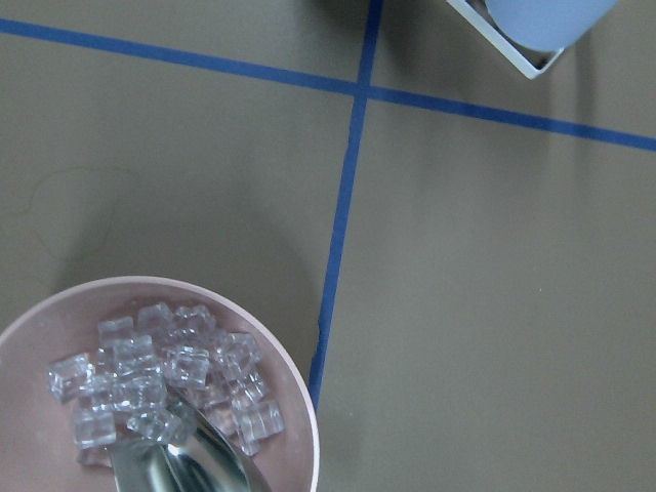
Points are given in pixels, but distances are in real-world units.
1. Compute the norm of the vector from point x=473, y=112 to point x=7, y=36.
13.9 in.
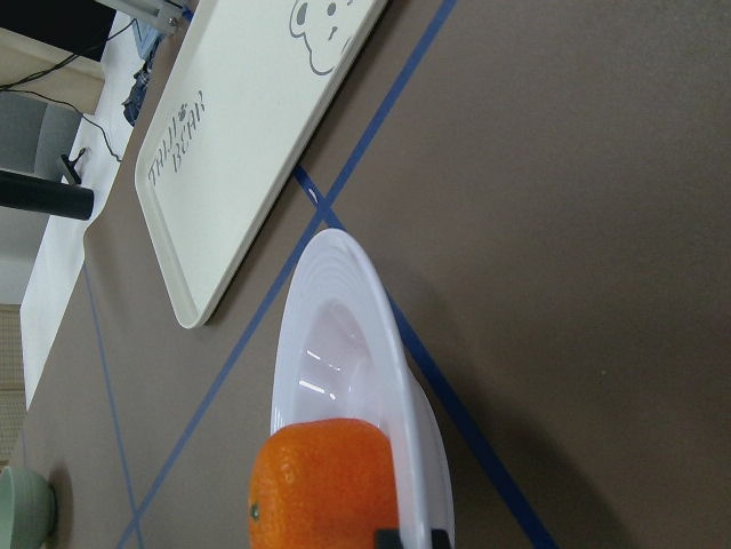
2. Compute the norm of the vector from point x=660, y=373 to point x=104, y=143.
47.6 in.
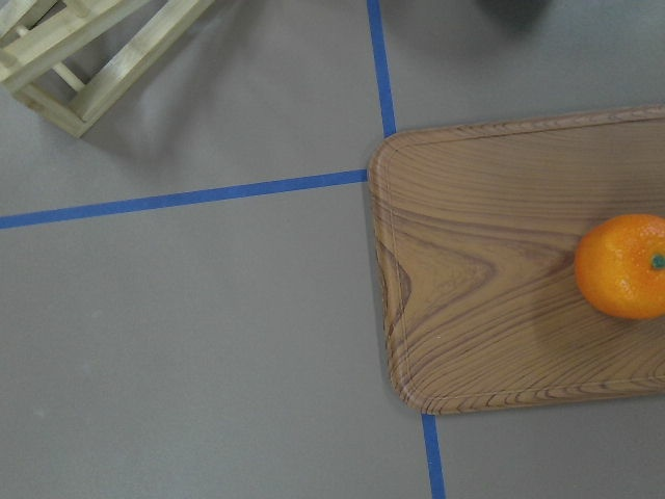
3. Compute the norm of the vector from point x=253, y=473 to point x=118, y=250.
8.2 in.
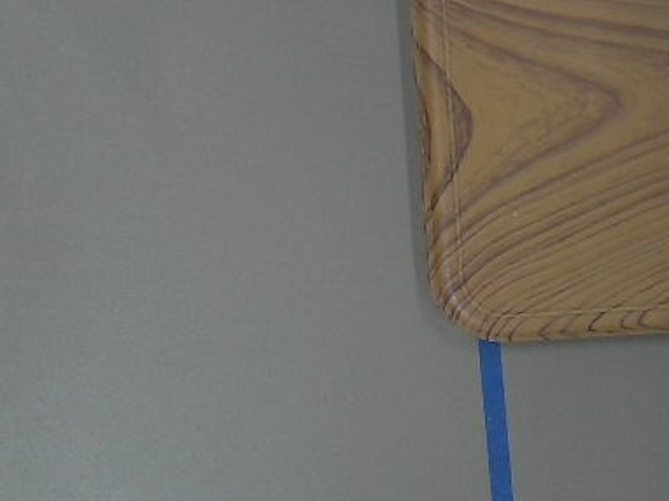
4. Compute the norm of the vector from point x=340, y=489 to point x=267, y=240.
4.8 in.
